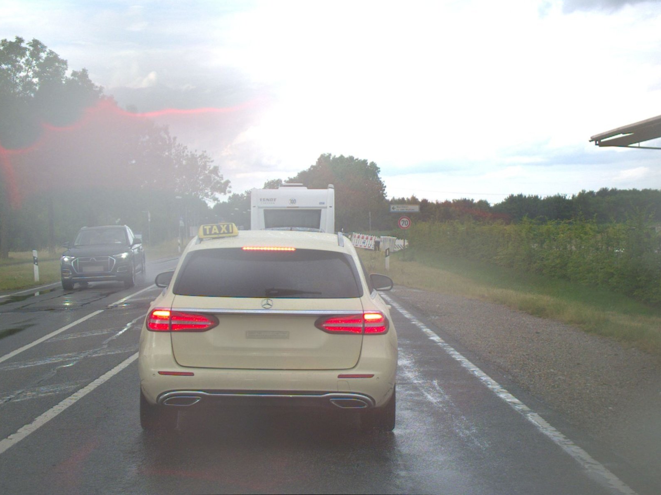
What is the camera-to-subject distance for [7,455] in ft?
30.4

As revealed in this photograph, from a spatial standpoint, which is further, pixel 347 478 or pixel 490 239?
pixel 490 239

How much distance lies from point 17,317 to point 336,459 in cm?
1611

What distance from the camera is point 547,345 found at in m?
19.6

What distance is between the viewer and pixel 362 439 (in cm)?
936

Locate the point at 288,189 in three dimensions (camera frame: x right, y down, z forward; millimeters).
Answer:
(-1125, -1567, 38237)

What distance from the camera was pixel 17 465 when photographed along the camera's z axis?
8.99m

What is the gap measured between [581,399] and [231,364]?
5.00 meters

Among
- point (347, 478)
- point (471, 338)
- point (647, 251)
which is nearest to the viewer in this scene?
point (347, 478)

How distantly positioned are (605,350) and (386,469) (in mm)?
10691

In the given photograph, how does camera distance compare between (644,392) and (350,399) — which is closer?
(350,399)

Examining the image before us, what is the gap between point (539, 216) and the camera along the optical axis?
47475 millimetres

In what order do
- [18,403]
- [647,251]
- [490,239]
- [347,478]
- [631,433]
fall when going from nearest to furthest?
[347,478]
[631,433]
[18,403]
[647,251]
[490,239]

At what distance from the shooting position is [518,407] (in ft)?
39.5

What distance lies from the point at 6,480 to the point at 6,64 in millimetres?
61793

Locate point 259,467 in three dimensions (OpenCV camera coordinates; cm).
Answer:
(-45, 140, 906)

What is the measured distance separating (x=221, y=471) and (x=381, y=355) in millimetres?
1270

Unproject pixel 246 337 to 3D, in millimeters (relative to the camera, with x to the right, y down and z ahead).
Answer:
(-547, 584, 9203)

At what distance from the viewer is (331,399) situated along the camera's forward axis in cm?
912

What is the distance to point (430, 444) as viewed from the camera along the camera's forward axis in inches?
387

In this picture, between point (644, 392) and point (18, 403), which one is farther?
point (644, 392)

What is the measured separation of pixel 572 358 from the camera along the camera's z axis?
17566 millimetres

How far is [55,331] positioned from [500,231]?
1451 inches
